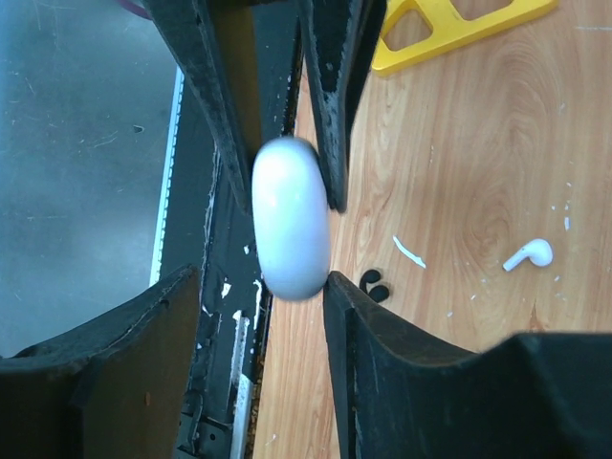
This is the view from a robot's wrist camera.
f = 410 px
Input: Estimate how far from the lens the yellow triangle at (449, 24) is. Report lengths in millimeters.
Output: 306
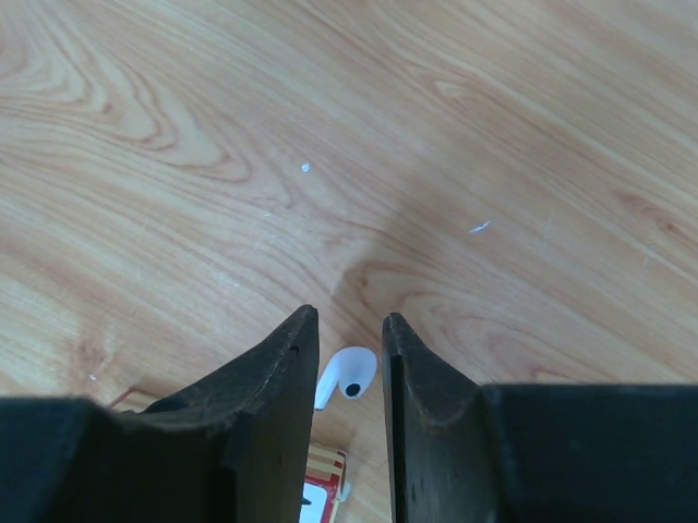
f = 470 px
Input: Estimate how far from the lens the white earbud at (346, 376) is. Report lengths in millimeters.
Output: 175
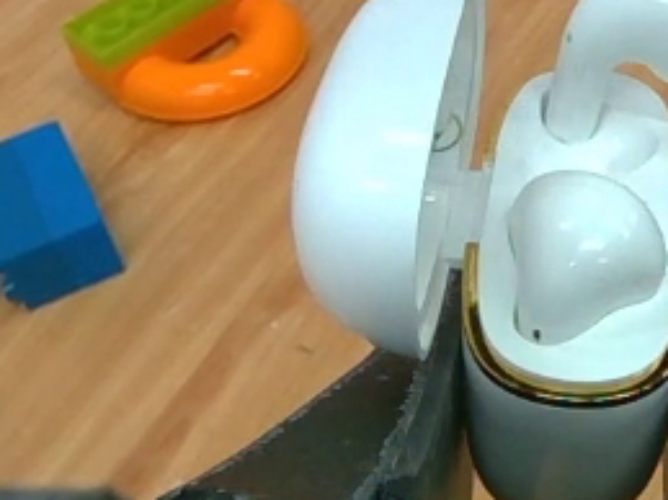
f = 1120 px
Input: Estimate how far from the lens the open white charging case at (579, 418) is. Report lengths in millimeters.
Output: 95
